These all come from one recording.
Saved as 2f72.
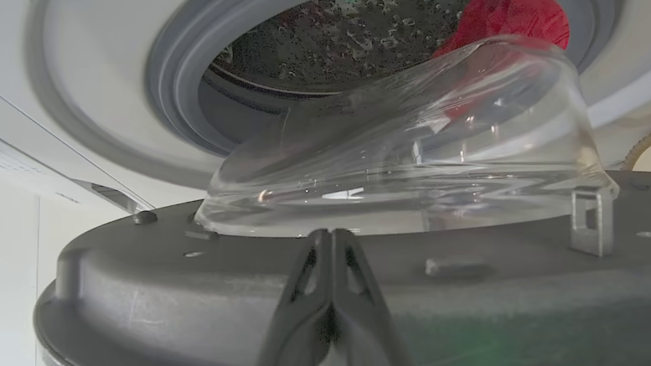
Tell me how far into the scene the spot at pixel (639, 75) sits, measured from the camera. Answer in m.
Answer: 0.306 m
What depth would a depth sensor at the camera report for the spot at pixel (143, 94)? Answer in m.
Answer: 0.276 m
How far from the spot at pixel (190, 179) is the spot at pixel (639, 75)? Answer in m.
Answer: 0.382 m
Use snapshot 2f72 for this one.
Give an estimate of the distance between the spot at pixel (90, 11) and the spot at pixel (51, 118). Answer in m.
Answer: 0.118 m
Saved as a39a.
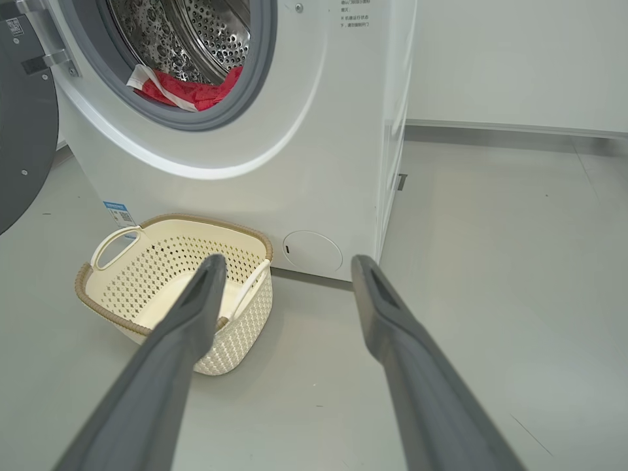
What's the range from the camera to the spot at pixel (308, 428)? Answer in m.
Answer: 0.414 m
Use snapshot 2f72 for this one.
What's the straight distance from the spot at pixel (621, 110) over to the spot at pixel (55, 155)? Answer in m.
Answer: 0.473 m
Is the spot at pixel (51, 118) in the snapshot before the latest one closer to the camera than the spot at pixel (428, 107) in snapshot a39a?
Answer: yes
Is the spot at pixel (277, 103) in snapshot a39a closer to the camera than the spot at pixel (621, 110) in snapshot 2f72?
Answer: no
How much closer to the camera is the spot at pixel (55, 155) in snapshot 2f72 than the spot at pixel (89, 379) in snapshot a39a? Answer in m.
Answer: 0.134 m
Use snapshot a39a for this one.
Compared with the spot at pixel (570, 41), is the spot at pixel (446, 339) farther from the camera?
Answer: no
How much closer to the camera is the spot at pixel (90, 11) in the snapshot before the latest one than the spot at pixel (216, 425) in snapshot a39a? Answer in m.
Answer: 0.217 m
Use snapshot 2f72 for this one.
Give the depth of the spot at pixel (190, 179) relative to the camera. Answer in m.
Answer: 0.410 m
